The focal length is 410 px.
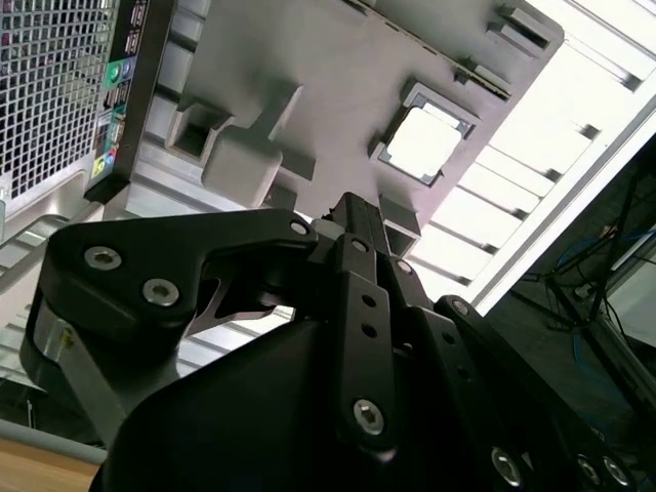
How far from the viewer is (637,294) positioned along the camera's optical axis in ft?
4.03

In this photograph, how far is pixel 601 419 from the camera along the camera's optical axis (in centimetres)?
175.6

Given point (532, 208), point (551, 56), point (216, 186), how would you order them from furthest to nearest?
point (532, 208) → point (551, 56) → point (216, 186)

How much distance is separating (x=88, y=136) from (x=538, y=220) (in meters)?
0.35

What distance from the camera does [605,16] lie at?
264 mm

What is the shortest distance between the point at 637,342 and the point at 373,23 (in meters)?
1.59

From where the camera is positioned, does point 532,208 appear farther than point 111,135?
Yes

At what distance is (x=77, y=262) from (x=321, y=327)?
4.8 centimetres

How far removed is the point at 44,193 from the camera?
0.23m

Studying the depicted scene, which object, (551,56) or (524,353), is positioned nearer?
(551,56)

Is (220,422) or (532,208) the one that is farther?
(532,208)

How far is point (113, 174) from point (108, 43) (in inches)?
4.48

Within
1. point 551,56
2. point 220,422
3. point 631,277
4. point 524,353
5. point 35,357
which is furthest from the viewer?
point 524,353

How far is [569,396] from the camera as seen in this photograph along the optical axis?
5.521 ft

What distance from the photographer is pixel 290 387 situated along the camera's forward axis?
70mm

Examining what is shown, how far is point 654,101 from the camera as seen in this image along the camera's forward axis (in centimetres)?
29.1

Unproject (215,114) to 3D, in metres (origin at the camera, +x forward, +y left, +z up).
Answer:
(0.296, 0.081, 0.095)

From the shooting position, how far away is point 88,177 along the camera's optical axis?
282 millimetres

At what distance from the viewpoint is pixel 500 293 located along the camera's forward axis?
15.27 inches

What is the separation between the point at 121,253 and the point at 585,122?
1.103 feet

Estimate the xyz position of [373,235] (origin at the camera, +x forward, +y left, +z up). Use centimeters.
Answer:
(14.0, -1.6, 0.3)

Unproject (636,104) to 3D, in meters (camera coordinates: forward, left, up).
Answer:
(0.292, -0.225, 0.102)

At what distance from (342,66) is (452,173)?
0.385ft
